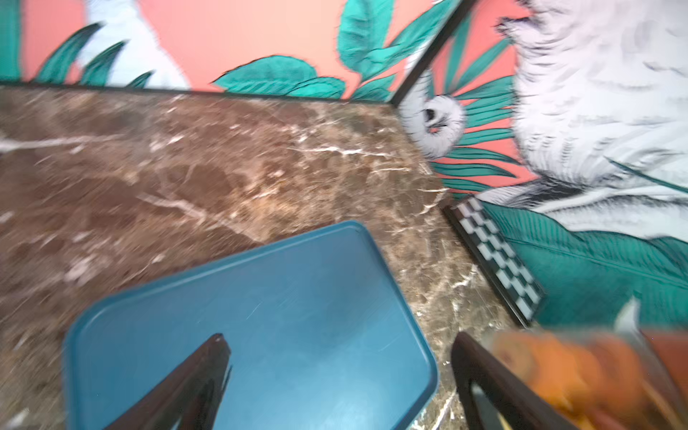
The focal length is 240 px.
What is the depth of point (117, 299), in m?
0.242
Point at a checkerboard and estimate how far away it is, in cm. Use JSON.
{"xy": [495, 256], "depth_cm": 55.4}
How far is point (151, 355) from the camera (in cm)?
23.5
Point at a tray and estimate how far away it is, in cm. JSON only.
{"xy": [297, 297], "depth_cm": 32.5}
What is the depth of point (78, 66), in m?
0.341
